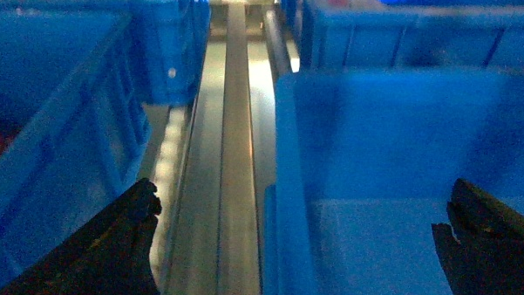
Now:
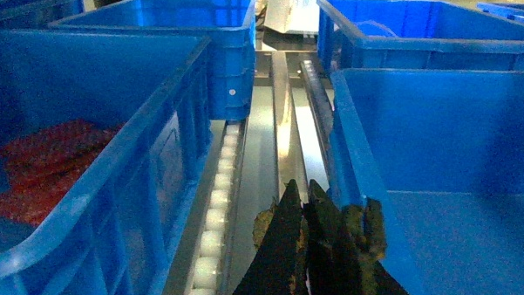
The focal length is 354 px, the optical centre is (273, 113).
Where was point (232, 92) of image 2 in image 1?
[172, 73]
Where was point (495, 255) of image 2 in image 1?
hidden
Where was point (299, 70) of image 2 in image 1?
[261, 23]
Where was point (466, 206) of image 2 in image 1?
[435, 216]
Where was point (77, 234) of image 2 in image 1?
out of view
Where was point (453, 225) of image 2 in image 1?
[419, 244]
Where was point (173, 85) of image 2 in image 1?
[48, 122]
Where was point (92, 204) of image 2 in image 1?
out of view
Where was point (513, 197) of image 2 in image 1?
hidden
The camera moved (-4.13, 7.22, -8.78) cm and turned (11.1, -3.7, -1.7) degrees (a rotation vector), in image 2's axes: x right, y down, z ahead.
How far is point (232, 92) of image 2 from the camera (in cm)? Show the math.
Match in image 1: (172, 73)
Lens distortion: small
Without the rotation = (172, 73) rotated by (-11.1, 3.7, 1.7) degrees = (197, 139)
Disparity in y = 139 − 92 = 47 px
Pixels from centre = 139 − 113 = 26 px
Depth = (focal length × move down − pixels from centre × move ahead) ÷ disparity = (354 × 7.22 − 26 × (-8.78)) ÷ 47 = (2555.88 − (-228.28)) ÷ 47 = 2784.16 ÷ 47 = 59.2 cm
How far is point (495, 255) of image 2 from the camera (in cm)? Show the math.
Match in image 1: hidden, so can't triangulate
Depth ≈ 36.1 cm
